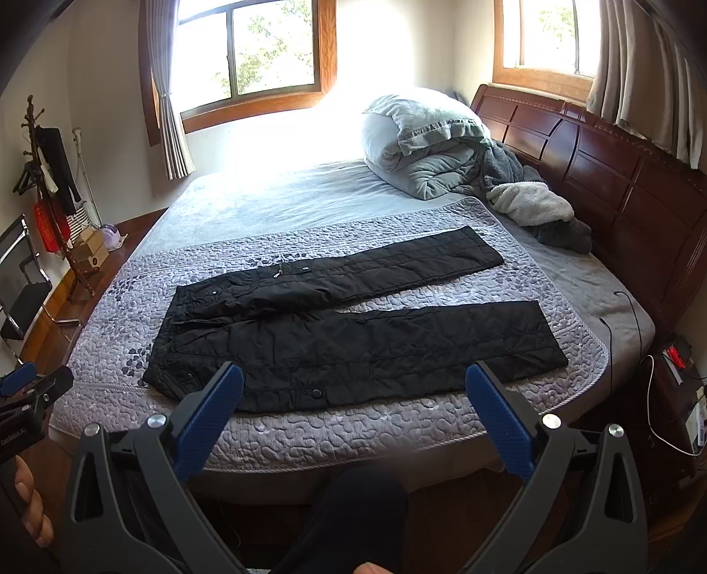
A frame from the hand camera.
Depth estimate for the spot at (444, 250), please.
1. 0.758 m
2. 2.019 m
3. 3.294 m
4. 1.237 m
Answer: 1
Distance of the spot at (176, 345) from the lens?
1. 0.516 m
2. 0.369 m
3. 0.723 m
Answer: 1
Camera-wise, the spot at (239, 450) or the spot at (293, 175), which is closer?
1. the spot at (293, 175)
2. the spot at (239, 450)
Answer: 2
What is the distance between the camera and the spot at (226, 157)?
1. 1.888 m
2. 1.324 m
Answer: 1
Along the viewing direction, how far away is the spot at (139, 305)?
1. 0.877 m
2. 0.626 m
Answer: 2
